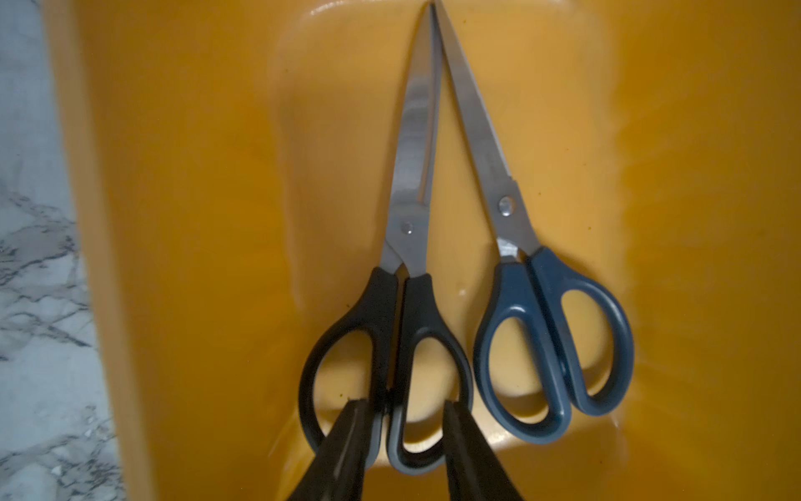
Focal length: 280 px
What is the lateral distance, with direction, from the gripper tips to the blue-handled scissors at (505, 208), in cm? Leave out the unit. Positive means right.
4.2
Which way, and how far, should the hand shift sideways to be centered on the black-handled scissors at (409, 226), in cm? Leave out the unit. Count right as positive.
0.2
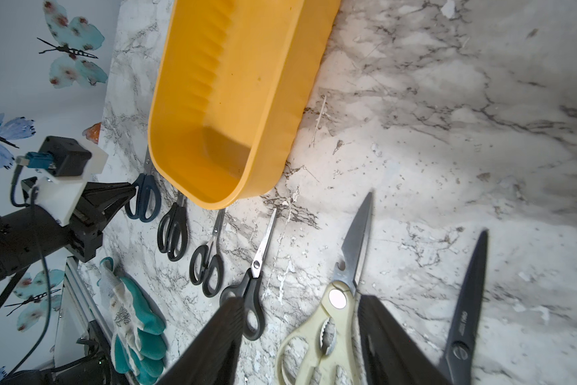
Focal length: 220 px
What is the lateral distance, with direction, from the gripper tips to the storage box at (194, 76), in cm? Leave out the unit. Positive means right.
-11.6
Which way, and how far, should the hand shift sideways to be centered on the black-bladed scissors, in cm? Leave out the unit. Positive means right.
11.4
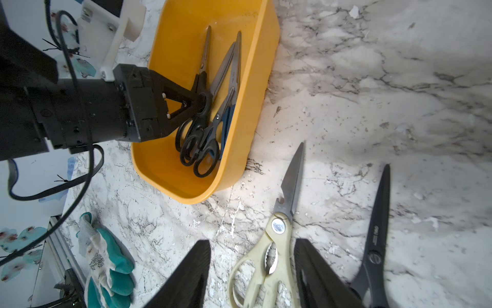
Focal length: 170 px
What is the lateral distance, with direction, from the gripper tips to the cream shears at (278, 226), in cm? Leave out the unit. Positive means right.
3.3
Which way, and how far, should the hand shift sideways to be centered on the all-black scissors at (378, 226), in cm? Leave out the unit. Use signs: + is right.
11.3
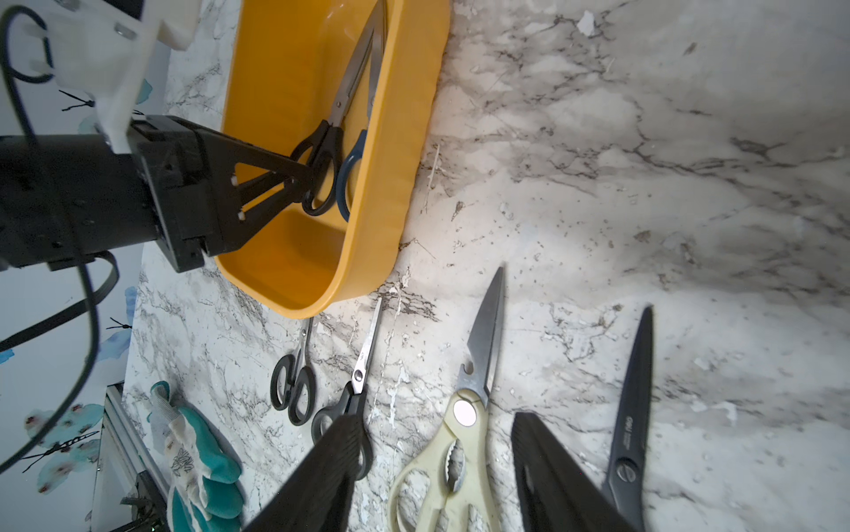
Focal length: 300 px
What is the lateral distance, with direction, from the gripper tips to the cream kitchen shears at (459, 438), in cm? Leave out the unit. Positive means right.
2.0
